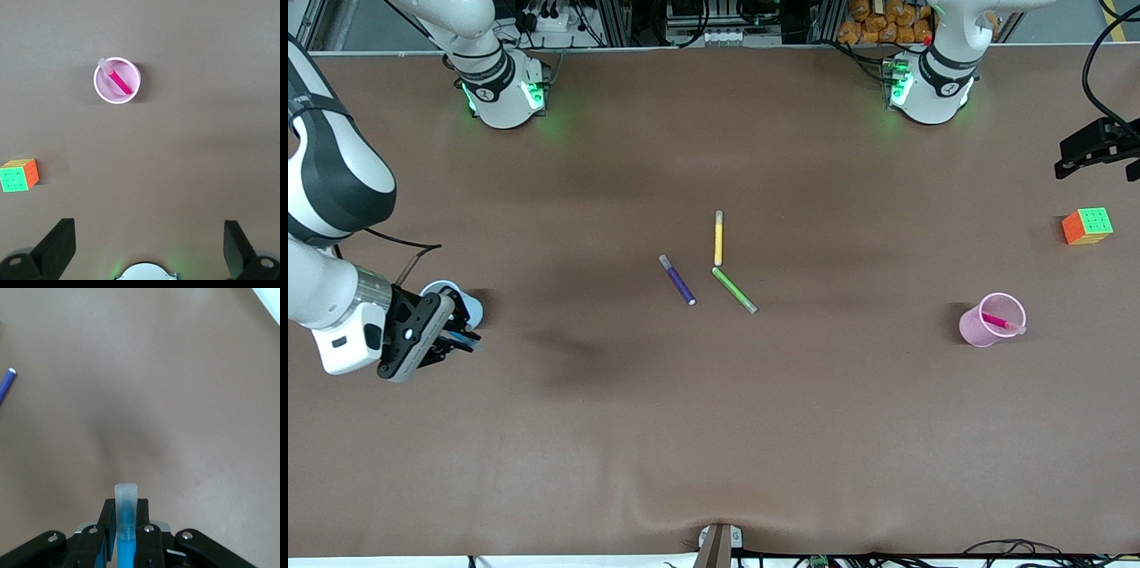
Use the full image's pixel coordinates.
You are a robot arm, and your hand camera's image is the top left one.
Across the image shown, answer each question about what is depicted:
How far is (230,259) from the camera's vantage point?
132 mm

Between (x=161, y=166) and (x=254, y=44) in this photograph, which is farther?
(x=161, y=166)

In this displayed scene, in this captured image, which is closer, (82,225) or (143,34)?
(143,34)

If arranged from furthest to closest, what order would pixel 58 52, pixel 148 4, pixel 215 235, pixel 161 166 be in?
1. pixel 215 235
2. pixel 161 166
3. pixel 58 52
4. pixel 148 4

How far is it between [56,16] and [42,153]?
0.33 m

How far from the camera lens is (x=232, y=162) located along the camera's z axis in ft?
2.09

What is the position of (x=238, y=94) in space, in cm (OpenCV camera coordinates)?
(23.8, -10.8, 59.1)

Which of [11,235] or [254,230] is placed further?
[11,235]

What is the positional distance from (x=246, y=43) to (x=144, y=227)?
537mm

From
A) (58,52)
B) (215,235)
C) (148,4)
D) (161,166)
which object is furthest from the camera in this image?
(215,235)

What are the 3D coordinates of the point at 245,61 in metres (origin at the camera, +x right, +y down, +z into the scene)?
(0.245, -0.183, 0.569)

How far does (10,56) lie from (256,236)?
0.78m

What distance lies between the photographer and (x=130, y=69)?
57.6 centimetres

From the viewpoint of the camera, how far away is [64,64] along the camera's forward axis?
0.60 metres

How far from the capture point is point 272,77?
0.57 m

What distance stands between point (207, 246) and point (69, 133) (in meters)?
0.49

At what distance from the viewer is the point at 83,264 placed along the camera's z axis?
74.6 cm

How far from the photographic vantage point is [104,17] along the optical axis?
56.6cm

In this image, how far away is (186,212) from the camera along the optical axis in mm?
682

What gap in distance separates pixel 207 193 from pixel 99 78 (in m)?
0.40

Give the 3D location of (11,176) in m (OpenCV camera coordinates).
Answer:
(-0.294, 0.084, 0.613)

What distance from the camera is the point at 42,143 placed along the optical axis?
0.65m

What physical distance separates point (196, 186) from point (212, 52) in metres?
0.34
